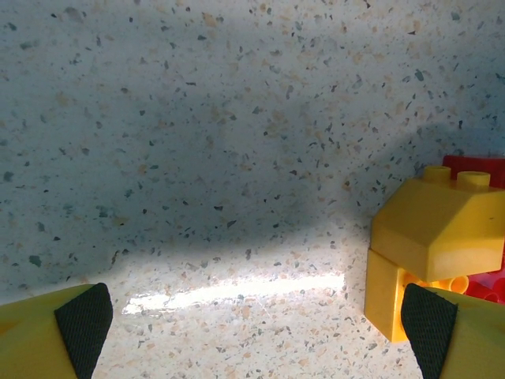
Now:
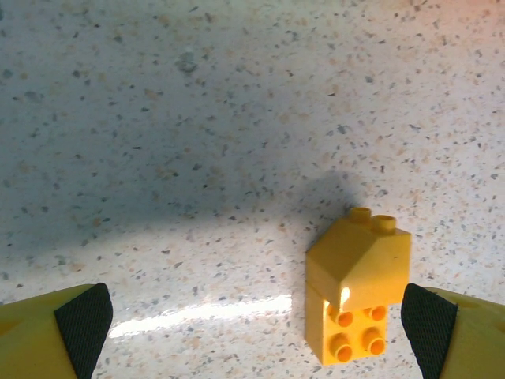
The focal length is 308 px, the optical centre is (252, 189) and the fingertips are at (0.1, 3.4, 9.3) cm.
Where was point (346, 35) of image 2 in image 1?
out of view
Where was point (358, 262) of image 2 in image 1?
[449, 224]
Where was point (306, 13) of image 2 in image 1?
out of view
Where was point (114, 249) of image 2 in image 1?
[162, 201]
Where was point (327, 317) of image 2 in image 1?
[400, 288]
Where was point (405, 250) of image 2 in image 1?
[502, 210]
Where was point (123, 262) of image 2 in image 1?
[171, 217]
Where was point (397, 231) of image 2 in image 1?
[491, 189]
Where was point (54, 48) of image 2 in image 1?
out of view
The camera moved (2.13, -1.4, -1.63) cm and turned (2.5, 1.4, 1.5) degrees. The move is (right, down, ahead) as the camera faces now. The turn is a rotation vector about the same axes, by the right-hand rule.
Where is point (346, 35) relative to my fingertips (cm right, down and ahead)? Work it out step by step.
In image 1: out of view, so can't triangulate
Depth: about 13.4 cm
Right of the camera = (x - centre x) * depth / focal length = (346 - 252) * 13.4 / 308 = 4.1 cm
Down from the camera = (y - centre y) * depth / focal length = (35 - 189) * 13.4 / 308 = -6.7 cm
Offset = (right, down, depth) - fingertips = (4.1, -6.7, 13.4) - (0.1, 3.4, 9.3) = (4.0, -10.1, 4.1) cm
Between the fingers? no
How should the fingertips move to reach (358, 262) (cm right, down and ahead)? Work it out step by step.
In image 1: (449, 224)
Lens distortion: small
Without the rotation = (449, 224) rotated by (-2.5, -1.4, -1.5) degrees = (441, 232)
Parallax in x = 441 - 358 = 83 px
Pixels from centre = 441 - 252 = 189 px
Depth = (focal length * move right - pixels from centre * move ahead) / parallax = (308 * 2.13 - 189 * (-1.63)) / 83 = (656.04 - (-308.07)) / 83 = 964.11 / 83 = 11.6 cm
Right of the camera = (x - centre x) * depth / focal length = (358 - 252) * 11.6 / 308 = 4.0 cm
Down from the camera = (y - centre y) * depth / focal length = (262 - 189) * 11.6 / 308 = 2.7 cm
Offset = (right, down, depth) - fingertips = (4.0, 2.7, 11.6) - (0.1, 3.4, 9.3) = (3.9, -0.7, 2.3) cm
Between the fingers? no
